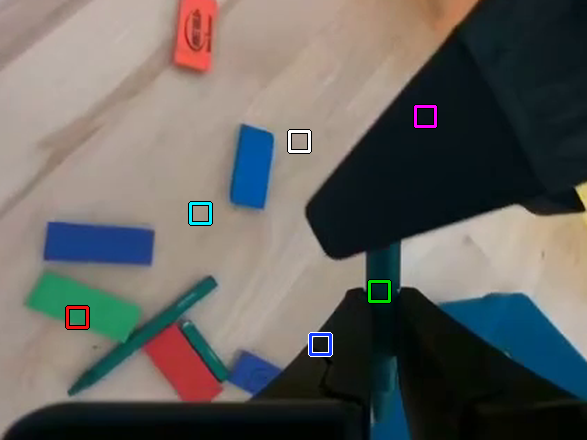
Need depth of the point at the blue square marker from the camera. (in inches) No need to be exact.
3 in
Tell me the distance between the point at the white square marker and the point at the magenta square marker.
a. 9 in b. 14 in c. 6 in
a
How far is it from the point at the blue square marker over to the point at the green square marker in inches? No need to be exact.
1 in
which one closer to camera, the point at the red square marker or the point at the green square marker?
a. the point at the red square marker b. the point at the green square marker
b
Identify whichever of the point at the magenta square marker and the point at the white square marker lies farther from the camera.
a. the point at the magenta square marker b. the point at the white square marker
b
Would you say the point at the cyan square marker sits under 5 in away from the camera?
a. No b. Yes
a
